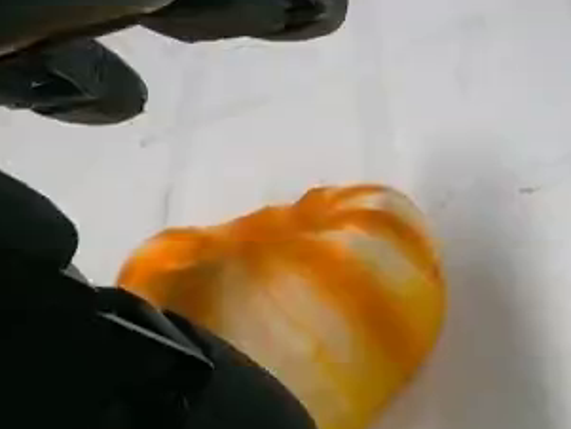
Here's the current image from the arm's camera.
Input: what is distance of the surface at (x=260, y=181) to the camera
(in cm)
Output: 29.5
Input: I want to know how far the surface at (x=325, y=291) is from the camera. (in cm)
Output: 17.8
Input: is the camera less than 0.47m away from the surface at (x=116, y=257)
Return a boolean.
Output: True
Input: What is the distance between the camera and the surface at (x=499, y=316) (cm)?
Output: 21.1
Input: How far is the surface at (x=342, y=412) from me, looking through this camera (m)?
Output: 0.173
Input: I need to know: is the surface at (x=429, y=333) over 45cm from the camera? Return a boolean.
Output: False
